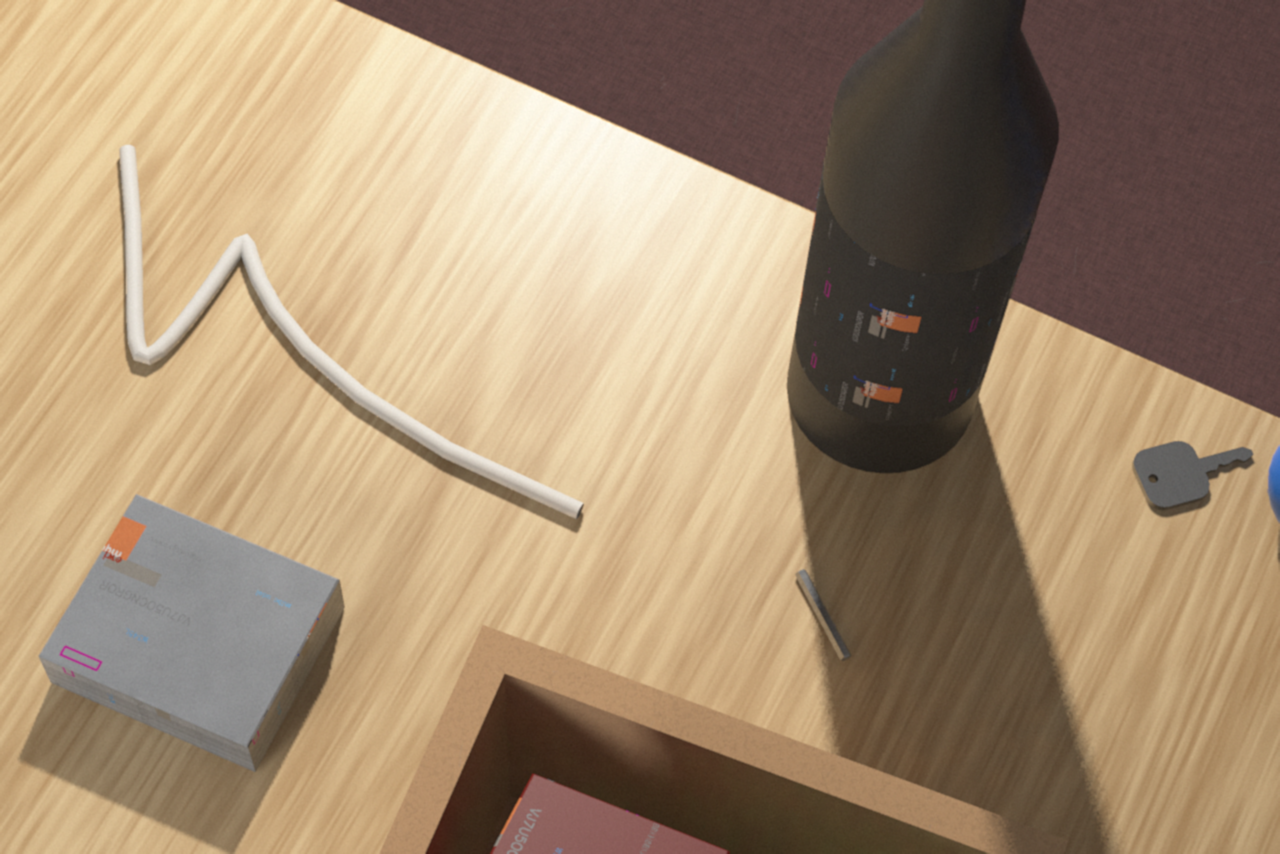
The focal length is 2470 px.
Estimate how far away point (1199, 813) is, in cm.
91.2
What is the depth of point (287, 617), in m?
0.908
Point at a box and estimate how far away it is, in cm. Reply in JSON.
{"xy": [194, 632], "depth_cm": 90.4}
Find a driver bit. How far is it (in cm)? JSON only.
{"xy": [823, 615], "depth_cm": 94.0}
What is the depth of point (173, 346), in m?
0.987
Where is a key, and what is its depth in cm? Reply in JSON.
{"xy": [1179, 472], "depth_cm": 97.5}
